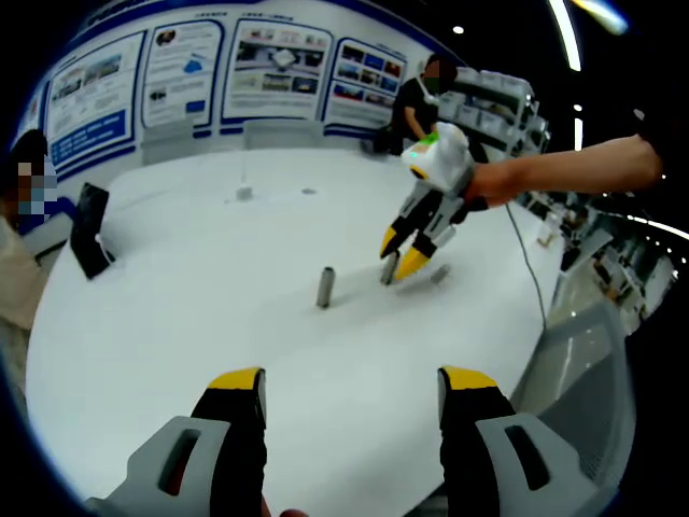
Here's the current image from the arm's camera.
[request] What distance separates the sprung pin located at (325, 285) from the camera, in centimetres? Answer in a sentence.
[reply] Relative to the camera, the sprung pin located at (325, 285) sits at a depth of 25.7 centimetres.
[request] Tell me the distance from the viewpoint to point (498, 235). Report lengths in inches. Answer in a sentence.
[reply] From the viewpoint of this photo, point (498, 235) is 25.3 inches away.
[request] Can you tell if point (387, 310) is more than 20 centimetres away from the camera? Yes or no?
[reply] Yes
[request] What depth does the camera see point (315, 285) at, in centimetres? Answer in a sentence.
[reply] Point (315, 285) lies at roughly 30.9 centimetres from the camera.
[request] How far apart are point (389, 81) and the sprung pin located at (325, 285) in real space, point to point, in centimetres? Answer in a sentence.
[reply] The actual distance between point (389, 81) and the sprung pin located at (325, 285) is close to 283.2 centimetres.
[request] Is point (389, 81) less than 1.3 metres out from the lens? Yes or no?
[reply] No
